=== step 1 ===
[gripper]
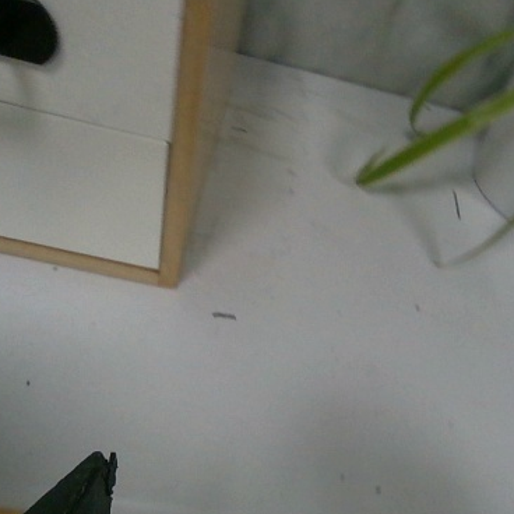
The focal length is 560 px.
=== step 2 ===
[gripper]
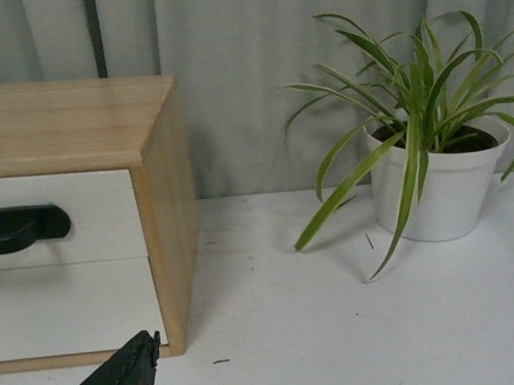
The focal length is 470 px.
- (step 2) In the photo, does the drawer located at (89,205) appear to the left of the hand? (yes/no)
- Yes
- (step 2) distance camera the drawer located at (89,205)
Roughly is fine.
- Along the camera's viewing axis, the drawer located at (89,205) is 14 inches out.
